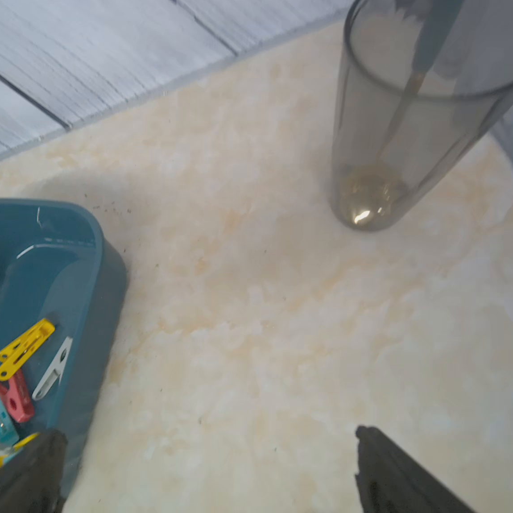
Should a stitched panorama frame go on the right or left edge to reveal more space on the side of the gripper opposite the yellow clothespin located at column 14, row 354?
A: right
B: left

A

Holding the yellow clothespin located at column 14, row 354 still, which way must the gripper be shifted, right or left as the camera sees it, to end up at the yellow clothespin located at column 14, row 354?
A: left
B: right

A

